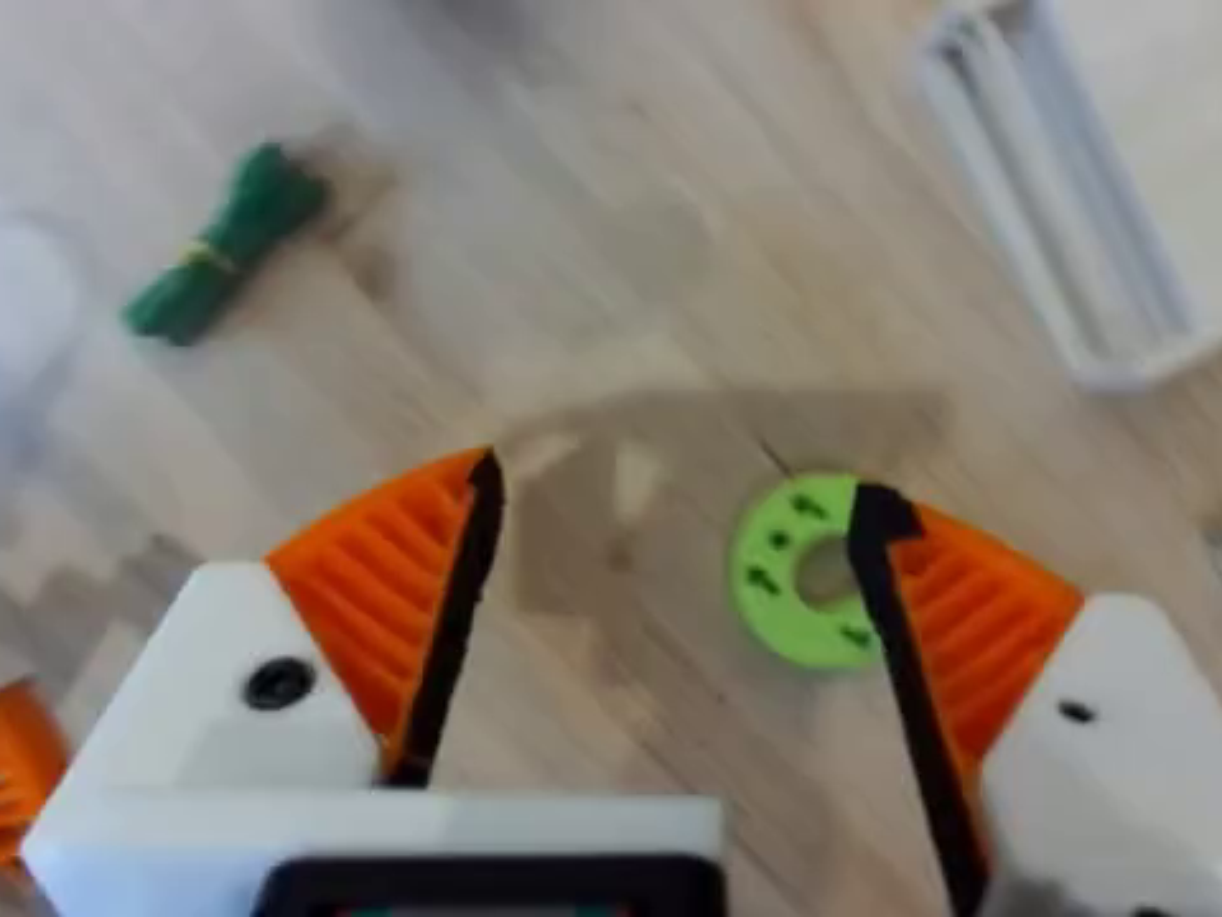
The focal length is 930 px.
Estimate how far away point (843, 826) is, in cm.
43.8
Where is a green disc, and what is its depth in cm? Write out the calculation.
Position in the image: (818, 632)
Opposite edges: (785, 483), (812, 669)
Apparent span = √((812 − 785)² + (669 − 483)²) = 188 px
True span ≈ 8.4 cm
Depth = focal length × true span / apparent span = 930 × 8.4 / 188 = 41.6 cm
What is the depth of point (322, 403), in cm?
41.8
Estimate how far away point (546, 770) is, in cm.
42.8
